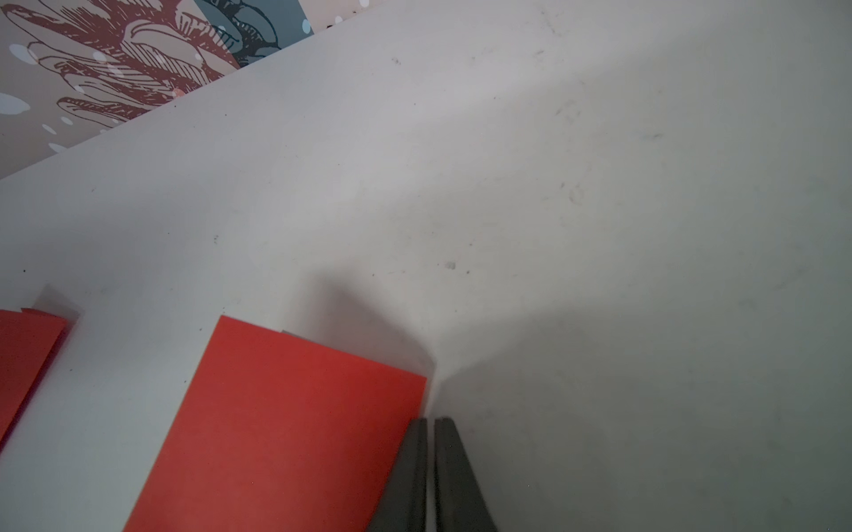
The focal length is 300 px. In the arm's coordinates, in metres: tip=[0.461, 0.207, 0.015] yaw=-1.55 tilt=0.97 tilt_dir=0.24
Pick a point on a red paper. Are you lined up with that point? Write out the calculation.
Red paper: at (276, 457)
Spot straight below the gripper: (436, 432)
Offset right in the image ≈ -0.039 m
Offset up in the image ≈ -0.006 m
Image right, in the arm's axes = (cos(yaw), sin(yaw)) = (cos(-1.55), sin(-1.55)) = (0.021, -1.000)
Image up, in the arm's axes = (-sin(yaw), cos(yaw)) = (1.000, 0.021)
Move = offset right × image right + offset up × image up = -0.039 × (0.021, -1.000) + (-0.006) × (1.000, 0.021) = (-0.007, 0.039) m
New position = tip + move = (0.461, 0.207) + (-0.007, 0.039) = (0.454, 0.246) m
Distance to move = √((-0.007)² + 0.039²) = 0.040 m
Lined up (within 0.02 m)? 0.040 ≥ 0.02, so no
